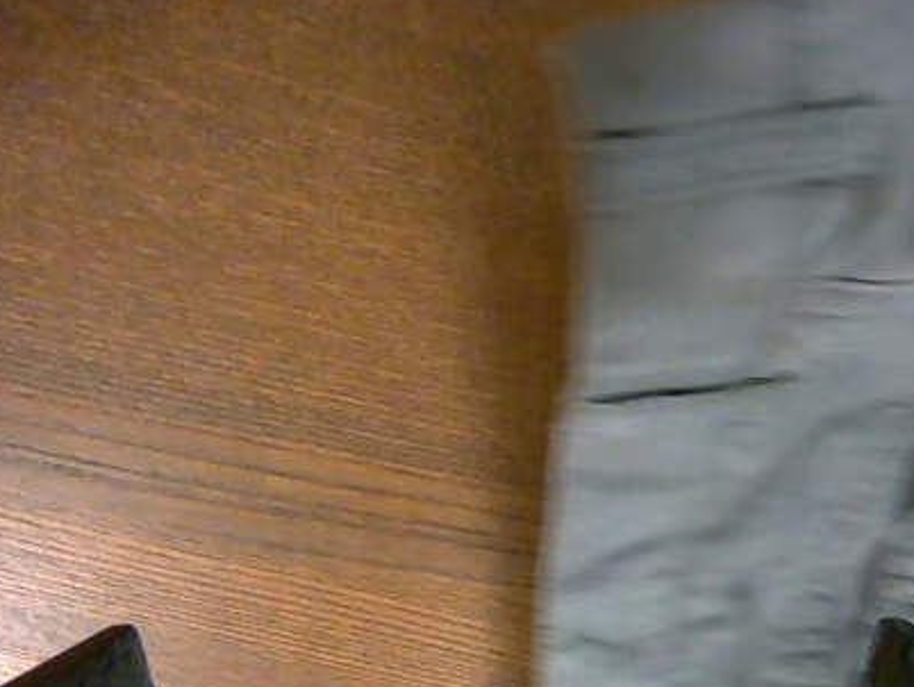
Operator: Test item: indicate whether the grey garment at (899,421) is located left or right of the gripper.
Robot: right
Operator: What's the z-distance of the grey garment from the camera? Roughly is fine.
Robot: 21 cm
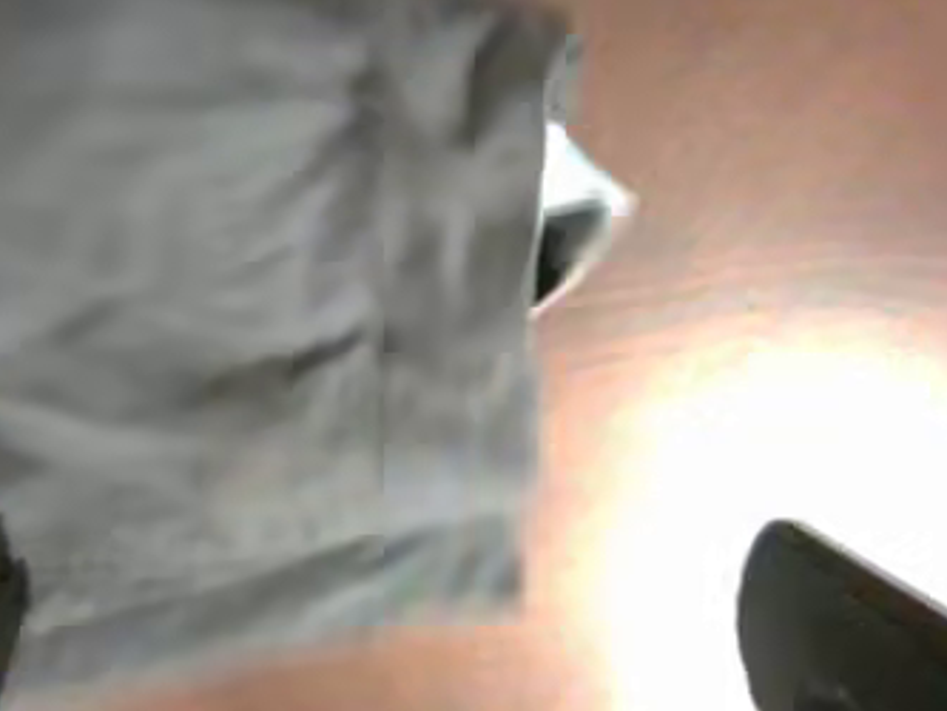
Operator: Test item: indicate whether the cloth at (7,169) is located left or right of the gripper.
Robot: left
Operator: What's the z-distance of the cloth at (7,169) from the camera? Roughly is fine.
Robot: 31 cm
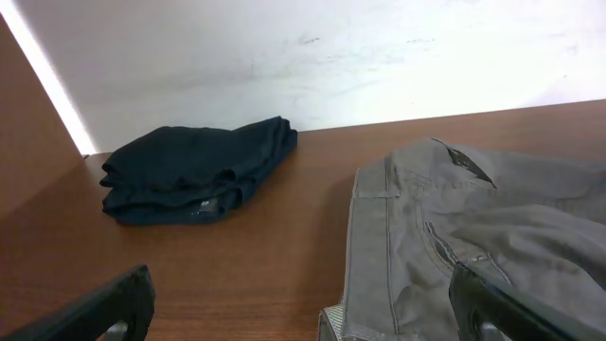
Operator: Test item: indicate whether the grey-olive garment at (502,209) is located left or right of the gripper.
Robot: right
Operator: What's the z-distance of the grey-olive garment from the camera? Roughly is fine.
Robot: 33 cm
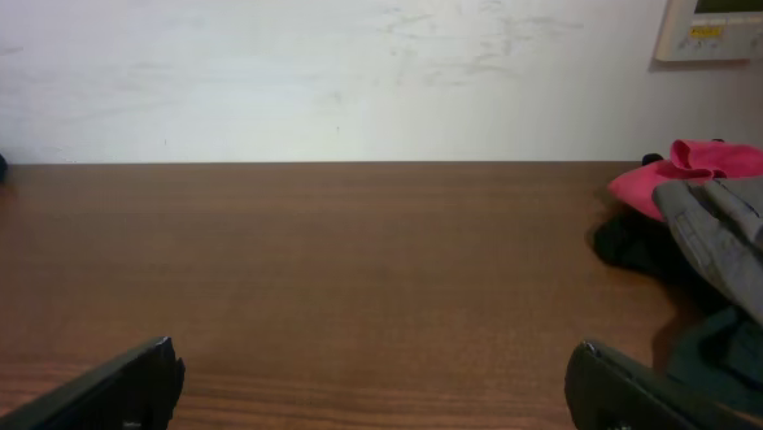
Operator: Test item: indicate whether the grey-olive garment at (746,273) is located left or right of the gripper.
Robot: right
Operator: What's the z-distance of the grey-olive garment at (746,273) from the camera? Roughly is fine.
Robot: 31 cm
